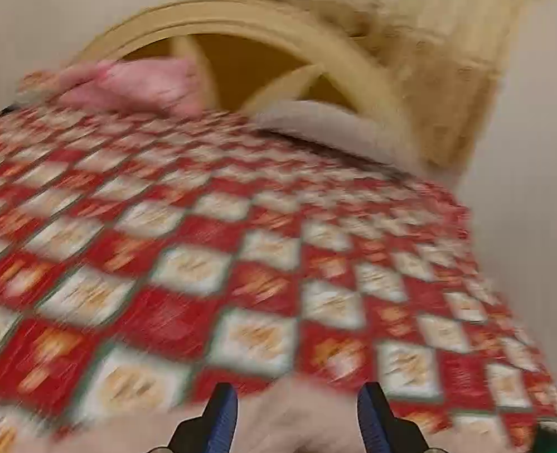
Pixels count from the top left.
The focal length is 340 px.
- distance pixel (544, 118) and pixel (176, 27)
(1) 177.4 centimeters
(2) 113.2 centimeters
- (1)
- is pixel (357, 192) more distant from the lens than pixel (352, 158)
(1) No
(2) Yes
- (1)
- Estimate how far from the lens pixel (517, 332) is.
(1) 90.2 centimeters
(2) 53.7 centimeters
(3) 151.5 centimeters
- (2)
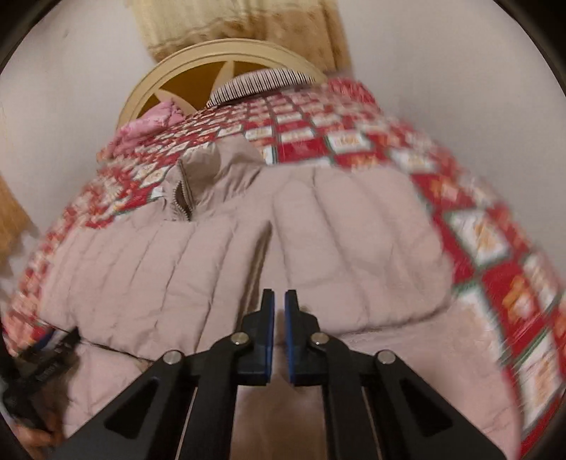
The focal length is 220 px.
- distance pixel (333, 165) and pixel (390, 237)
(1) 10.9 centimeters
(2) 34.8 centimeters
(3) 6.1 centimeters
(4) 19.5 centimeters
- (4)
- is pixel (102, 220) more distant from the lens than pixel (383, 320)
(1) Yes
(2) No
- (1)
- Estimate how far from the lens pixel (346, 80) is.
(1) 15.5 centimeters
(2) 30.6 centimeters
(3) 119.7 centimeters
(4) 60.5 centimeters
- (3)
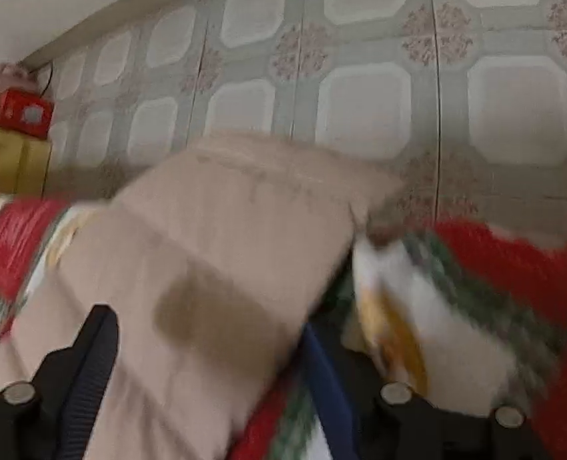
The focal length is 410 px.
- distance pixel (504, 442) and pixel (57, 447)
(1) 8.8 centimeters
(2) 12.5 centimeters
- (1)
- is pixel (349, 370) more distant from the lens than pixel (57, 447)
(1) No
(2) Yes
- (2)
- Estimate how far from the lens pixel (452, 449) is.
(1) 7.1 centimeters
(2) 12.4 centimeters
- (1)
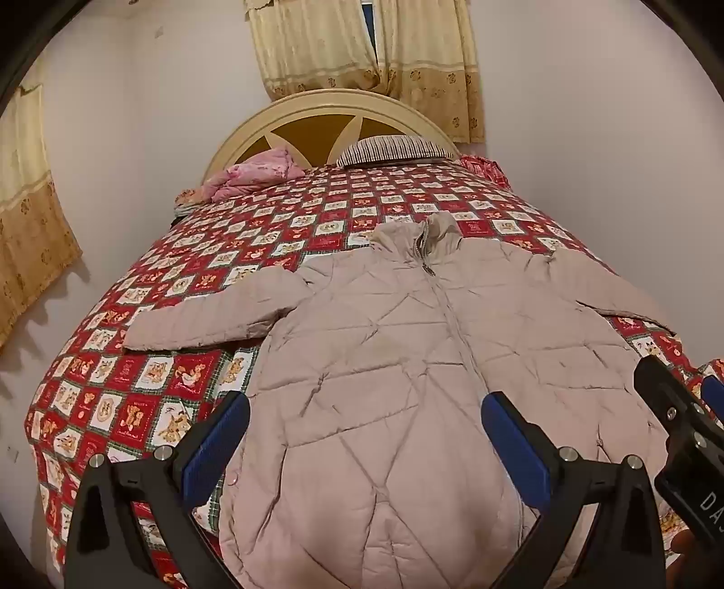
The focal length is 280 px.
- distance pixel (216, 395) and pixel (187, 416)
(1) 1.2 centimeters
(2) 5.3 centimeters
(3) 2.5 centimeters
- (2)
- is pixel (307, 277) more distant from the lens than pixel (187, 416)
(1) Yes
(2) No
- (1)
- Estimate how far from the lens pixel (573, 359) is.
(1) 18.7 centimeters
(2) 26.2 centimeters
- (2)
